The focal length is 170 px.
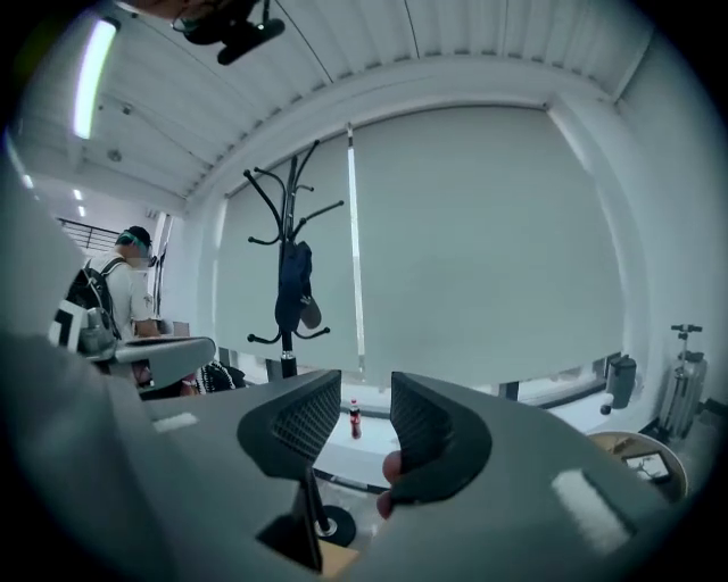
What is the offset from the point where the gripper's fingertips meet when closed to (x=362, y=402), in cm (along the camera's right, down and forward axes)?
(-1.8, 76.7, 99.8)

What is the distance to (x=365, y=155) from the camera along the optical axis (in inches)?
41.96

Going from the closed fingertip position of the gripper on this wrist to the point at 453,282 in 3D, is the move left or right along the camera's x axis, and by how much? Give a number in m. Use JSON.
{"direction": "right", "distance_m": 0.460}

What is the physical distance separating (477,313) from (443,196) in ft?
2.234

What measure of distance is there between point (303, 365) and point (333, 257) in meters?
0.767

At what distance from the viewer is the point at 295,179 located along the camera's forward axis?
56.9 centimetres

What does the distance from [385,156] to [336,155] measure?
42.6cm

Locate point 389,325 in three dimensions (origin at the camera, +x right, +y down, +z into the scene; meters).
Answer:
(0.131, 0.198, 0.920)

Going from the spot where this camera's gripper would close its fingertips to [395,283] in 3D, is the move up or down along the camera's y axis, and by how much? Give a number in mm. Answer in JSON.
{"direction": "up", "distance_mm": 86}

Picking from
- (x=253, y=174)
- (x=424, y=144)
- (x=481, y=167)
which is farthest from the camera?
(x=253, y=174)

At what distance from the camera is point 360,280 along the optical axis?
1.003 m

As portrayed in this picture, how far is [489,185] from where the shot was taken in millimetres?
781

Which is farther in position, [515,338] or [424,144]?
[424,144]

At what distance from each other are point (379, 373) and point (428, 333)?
0.356 meters

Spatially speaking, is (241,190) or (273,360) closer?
(273,360)

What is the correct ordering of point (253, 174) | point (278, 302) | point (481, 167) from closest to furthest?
point (278, 302) < point (481, 167) < point (253, 174)

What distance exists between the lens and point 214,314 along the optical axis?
61.25 inches

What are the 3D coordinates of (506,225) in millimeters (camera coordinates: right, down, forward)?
(768, -349, 746)

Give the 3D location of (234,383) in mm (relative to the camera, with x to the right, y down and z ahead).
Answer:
(-883, 636, 903)

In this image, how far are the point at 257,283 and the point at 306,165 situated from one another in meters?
1.111

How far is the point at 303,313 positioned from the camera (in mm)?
531

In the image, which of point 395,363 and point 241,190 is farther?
point 241,190

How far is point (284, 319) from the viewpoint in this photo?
47.2 centimetres

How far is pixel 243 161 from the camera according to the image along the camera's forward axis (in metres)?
1.358

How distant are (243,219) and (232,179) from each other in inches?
25.57

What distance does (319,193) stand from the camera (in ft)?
3.837

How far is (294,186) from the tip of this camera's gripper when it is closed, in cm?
69.3
